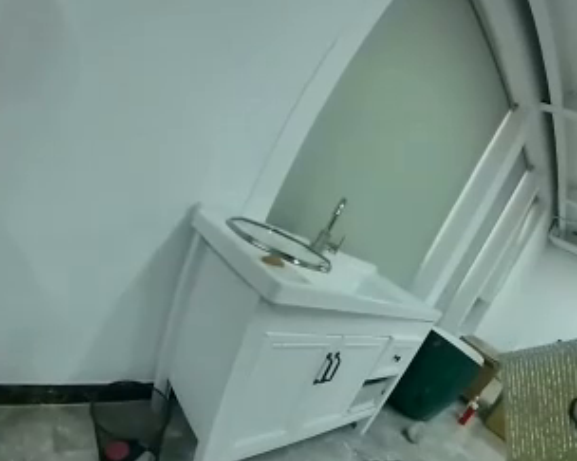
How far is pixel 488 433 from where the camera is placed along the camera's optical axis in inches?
63.79

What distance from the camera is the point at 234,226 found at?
72.5 cm

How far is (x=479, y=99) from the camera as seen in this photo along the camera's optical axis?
5.846ft

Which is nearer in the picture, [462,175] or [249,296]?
[249,296]

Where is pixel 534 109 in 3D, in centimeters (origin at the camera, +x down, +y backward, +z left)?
(-118.6, -188.2, -189.3)

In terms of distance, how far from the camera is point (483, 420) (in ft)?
5.91

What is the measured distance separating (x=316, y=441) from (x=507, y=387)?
132.4 cm

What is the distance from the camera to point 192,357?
87.0 centimetres

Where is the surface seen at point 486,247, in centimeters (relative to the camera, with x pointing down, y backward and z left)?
(7.1, -274.8, -218.0)

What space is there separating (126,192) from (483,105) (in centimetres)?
221.8

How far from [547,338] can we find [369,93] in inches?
194.81

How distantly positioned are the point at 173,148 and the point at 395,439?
71.79 inches

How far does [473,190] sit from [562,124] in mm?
1105

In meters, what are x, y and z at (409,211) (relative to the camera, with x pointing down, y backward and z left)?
(-0.157, -1.839, -0.782)

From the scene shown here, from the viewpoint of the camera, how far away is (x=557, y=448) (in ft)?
0.41

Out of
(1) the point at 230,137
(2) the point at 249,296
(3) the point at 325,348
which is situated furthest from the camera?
(1) the point at 230,137

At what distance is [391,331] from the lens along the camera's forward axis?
99.5cm

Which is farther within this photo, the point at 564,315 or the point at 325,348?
the point at 564,315

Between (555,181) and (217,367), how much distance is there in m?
4.08

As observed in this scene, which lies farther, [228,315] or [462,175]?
[462,175]

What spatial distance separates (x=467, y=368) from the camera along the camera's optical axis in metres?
1.40

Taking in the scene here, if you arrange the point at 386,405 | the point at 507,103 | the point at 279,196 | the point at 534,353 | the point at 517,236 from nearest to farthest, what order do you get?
the point at 534,353 → the point at 279,196 → the point at 386,405 → the point at 507,103 → the point at 517,236

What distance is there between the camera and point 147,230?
0.94 m
